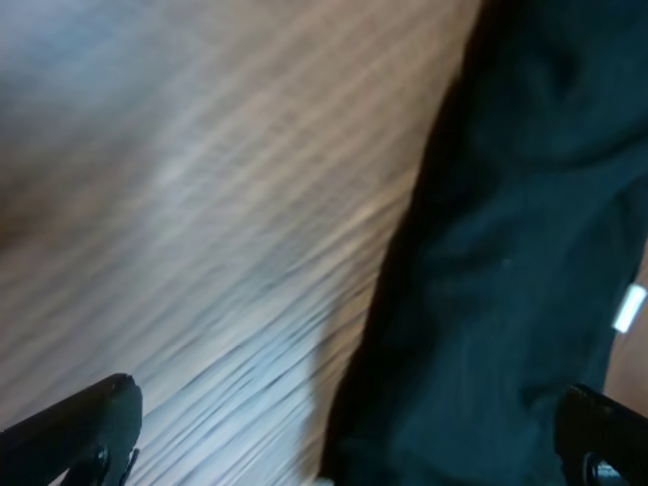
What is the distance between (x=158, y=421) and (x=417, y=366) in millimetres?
96

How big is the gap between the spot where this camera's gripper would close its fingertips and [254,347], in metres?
0.08

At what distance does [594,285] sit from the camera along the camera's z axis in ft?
0.70

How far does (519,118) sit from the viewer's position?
168mm

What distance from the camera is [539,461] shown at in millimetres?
227

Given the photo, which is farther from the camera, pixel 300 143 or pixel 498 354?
pixel 498 354

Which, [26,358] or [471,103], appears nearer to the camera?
[26,358]

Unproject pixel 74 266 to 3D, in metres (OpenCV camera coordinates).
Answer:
(-0.073, 0.007, 0.133)

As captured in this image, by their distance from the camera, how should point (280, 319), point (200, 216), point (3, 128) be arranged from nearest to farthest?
point (3, 128) < point (200, 216) < point (280, 319)

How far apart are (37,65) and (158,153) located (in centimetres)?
3.6

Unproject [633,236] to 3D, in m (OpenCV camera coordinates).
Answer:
(0.163, -0.003, 0.219)

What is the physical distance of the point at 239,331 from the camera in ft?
0.53

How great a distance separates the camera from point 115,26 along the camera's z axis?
0.411ft

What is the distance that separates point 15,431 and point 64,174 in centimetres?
7.9

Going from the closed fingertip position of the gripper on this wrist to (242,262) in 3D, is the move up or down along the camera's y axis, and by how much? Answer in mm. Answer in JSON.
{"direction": "up", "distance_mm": 27}

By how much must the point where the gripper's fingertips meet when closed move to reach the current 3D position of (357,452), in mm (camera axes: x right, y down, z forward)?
(8, 52, 84)

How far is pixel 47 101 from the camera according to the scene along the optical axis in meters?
0.12

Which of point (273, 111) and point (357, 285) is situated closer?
point (273, 111)

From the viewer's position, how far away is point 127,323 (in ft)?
0.47

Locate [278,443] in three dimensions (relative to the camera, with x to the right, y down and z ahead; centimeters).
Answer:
(-1.8, 8.2, 18.0)

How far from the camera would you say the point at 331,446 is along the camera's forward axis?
195 mm

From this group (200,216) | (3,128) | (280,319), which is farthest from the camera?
(280,319)

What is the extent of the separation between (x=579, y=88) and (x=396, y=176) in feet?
0.27

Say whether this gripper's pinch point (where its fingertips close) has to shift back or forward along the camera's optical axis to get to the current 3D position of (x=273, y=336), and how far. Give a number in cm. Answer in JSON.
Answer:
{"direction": "forward", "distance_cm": 7.4}

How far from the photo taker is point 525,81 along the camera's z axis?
16.8 centimetres

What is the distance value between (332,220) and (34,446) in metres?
0.12

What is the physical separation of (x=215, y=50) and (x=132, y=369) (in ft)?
0.34
